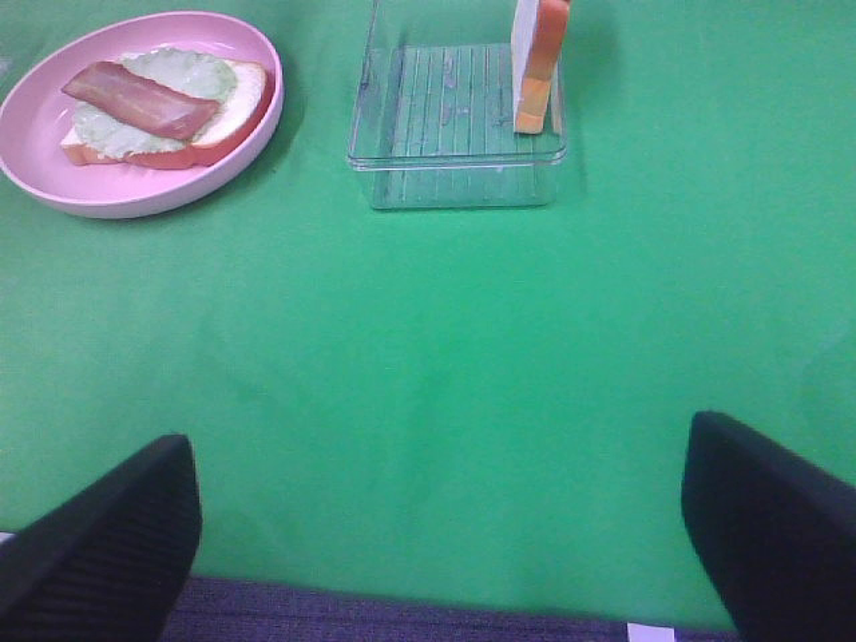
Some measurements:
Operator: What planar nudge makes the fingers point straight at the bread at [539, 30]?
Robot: Right by 71 millimetres and up by 78 millimetres.
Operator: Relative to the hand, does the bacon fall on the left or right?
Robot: Left.
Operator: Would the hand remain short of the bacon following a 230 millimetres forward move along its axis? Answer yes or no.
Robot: Yes.
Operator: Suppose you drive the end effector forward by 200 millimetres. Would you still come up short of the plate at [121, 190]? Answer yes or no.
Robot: Yes.
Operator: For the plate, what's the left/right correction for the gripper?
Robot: Left by 201 millimetres.
